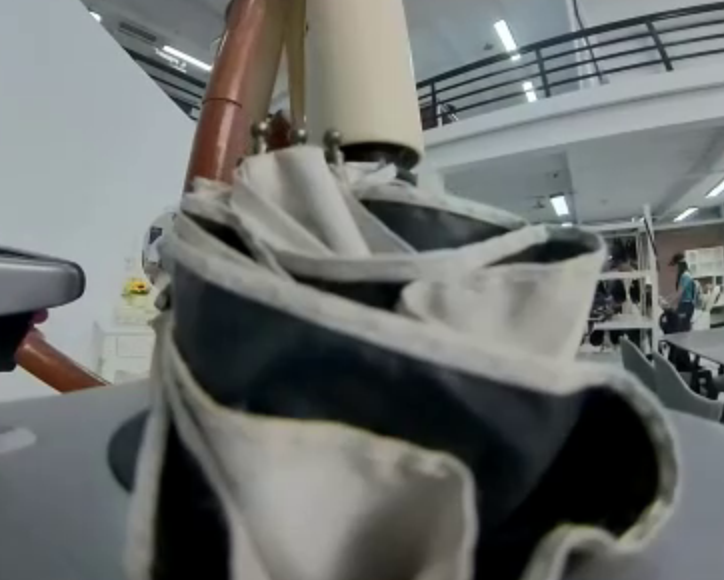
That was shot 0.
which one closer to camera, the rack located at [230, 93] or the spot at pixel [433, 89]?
the rack located at [230, 93]
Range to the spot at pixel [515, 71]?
257 cm
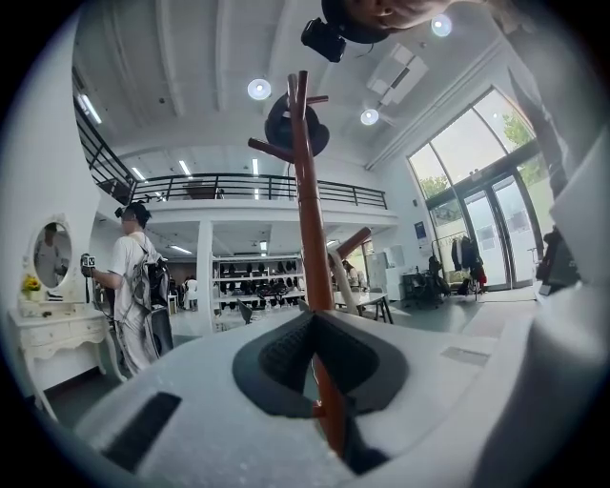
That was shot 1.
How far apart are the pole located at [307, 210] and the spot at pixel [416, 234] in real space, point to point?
476 cm
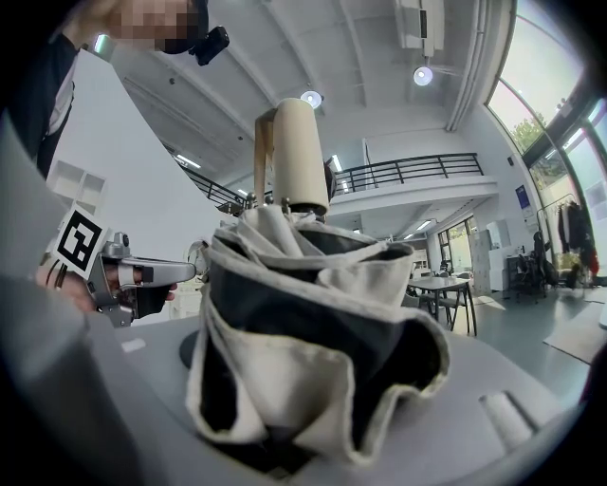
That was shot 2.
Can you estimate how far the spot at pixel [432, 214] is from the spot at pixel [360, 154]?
304 cm
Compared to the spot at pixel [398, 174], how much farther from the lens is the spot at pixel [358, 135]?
75 cm
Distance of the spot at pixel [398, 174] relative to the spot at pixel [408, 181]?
31 cm
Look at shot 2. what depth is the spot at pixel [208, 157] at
498 cm
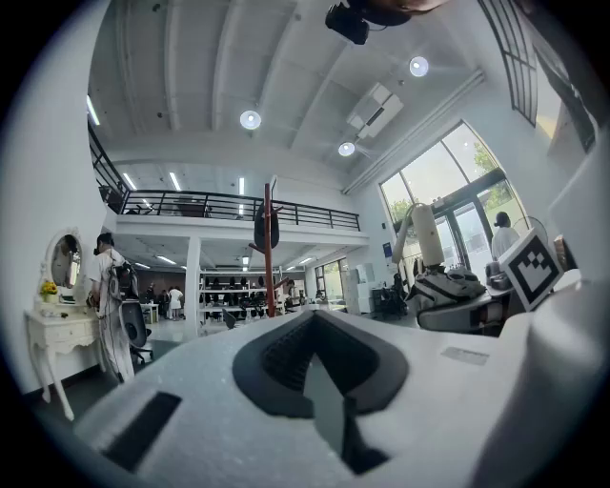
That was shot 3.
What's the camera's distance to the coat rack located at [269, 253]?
71 cm
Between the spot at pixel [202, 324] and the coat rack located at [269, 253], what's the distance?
390 cm
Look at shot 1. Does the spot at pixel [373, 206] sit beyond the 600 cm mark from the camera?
no
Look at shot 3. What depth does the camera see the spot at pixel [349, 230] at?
511 cm
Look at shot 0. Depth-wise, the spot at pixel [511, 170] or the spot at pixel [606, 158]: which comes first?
the spot at pixel [606, 158]
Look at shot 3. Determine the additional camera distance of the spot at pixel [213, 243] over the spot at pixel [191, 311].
91 cm
